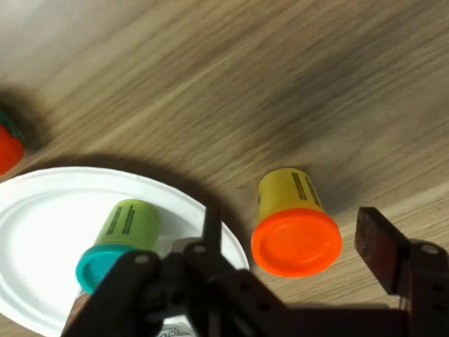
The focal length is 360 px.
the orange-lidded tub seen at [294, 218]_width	1.7 in
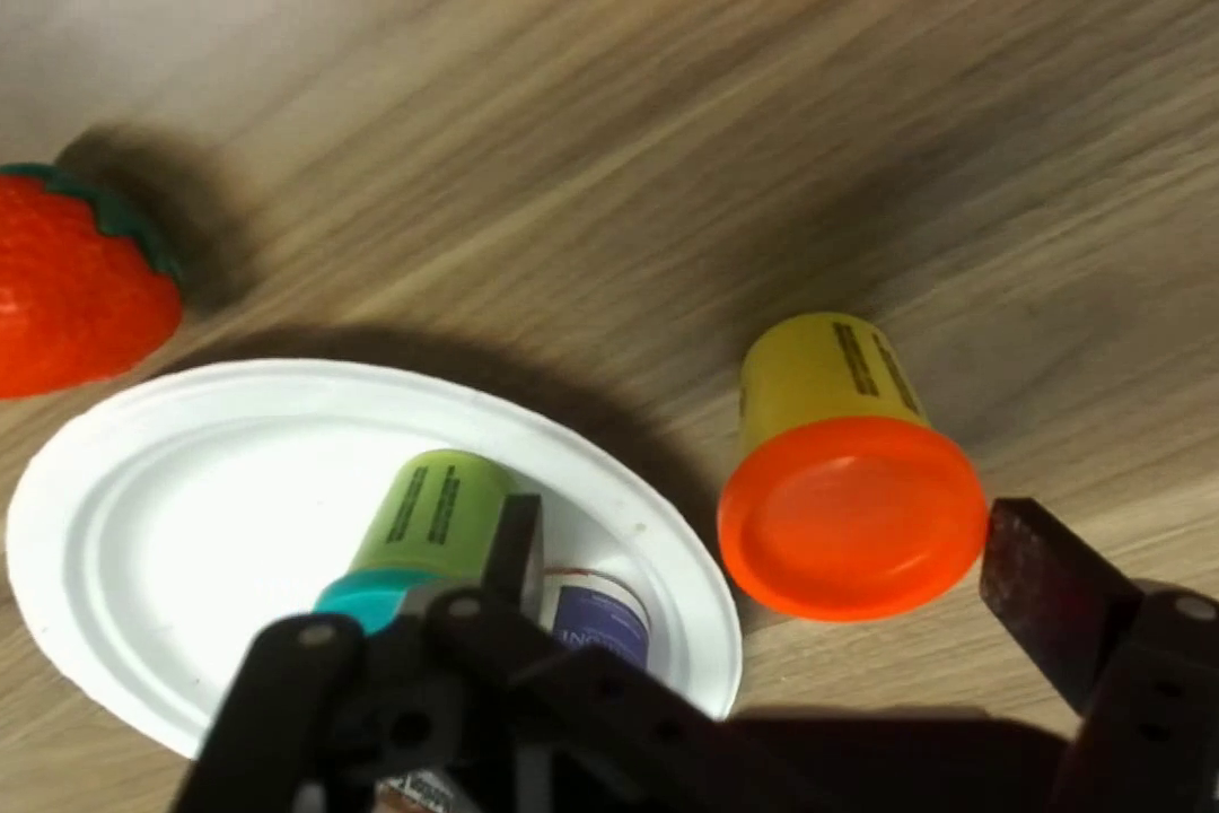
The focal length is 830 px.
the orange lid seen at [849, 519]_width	2.0 in
